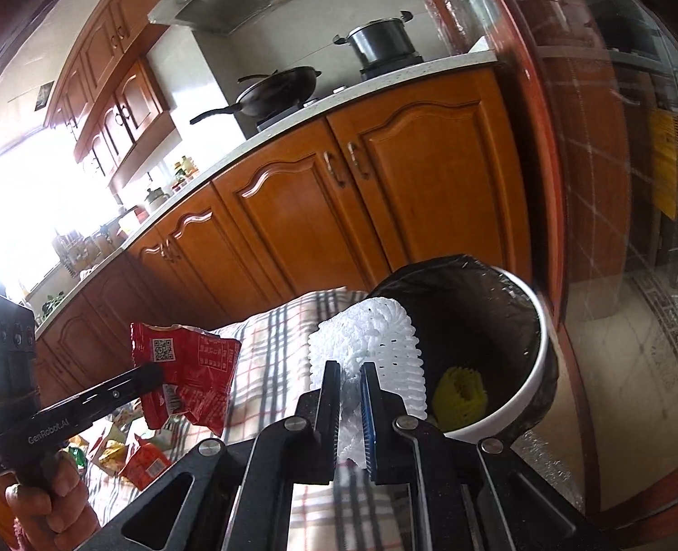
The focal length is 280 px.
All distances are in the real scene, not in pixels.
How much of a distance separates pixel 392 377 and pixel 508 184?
0.66 meters

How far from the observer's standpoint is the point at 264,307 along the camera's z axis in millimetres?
1094

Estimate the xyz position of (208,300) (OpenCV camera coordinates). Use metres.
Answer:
(-0.599, 0.108, 1.182)

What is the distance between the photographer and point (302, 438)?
7.0cm

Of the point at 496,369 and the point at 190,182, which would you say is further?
the point at 190,182

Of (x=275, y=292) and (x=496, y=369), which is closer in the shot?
(x=496, y=369)

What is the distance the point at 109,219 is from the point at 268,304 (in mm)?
1380

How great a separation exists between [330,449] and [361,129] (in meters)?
0.68

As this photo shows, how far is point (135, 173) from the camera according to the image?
4.933ft

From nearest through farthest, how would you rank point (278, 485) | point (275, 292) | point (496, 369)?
point (278, 485), point (496, 369), point (275, 292)

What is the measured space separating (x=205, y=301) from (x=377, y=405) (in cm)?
127.4

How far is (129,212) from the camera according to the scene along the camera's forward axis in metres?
1.37

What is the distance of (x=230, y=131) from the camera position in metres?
0.98

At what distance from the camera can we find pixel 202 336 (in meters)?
0.19

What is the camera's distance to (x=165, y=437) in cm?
26.3

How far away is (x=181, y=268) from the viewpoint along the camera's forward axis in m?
1.10

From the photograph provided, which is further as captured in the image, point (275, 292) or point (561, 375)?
point (275, 292)

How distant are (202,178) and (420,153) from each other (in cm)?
66.9

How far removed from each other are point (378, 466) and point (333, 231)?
76.8 centimetres

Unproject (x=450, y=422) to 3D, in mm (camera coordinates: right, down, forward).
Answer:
(129, 167, 271)

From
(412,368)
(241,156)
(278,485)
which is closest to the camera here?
(278,485)

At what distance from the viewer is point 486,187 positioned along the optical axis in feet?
1.99

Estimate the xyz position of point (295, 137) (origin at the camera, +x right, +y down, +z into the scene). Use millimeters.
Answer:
(-114, -362, 661)
